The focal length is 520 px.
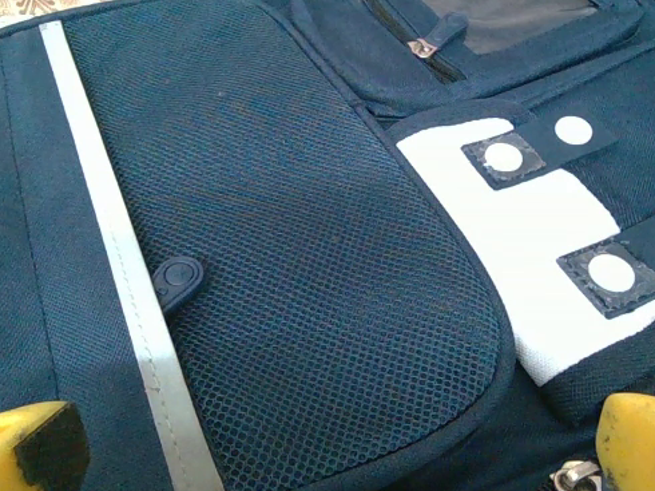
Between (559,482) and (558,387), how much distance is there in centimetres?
2.6

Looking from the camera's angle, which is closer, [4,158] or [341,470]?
[341,470]

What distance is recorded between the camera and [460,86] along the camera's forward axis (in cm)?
23.7

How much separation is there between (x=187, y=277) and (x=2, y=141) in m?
0.096

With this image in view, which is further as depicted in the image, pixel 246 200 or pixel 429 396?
pixel 246 200

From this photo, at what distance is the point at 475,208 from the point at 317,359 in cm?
8.7

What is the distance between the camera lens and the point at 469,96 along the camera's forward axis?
0.234m

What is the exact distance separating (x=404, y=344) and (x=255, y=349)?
0.135 feet

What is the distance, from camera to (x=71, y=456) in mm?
91

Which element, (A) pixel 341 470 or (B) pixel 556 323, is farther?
(B) pixel 556 323

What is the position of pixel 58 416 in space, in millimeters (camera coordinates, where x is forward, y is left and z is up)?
(87, 45, -28)

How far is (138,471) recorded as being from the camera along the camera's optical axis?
122mm

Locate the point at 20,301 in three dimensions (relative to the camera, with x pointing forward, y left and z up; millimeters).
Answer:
(152, 89, -16)

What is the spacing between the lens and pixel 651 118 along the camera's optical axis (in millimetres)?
214

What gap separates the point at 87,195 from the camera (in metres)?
0.170

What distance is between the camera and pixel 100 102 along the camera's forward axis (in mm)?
206

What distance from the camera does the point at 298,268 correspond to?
0.162 meters

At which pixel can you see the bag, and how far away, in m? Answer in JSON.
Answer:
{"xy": [305, 238], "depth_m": 0.169}
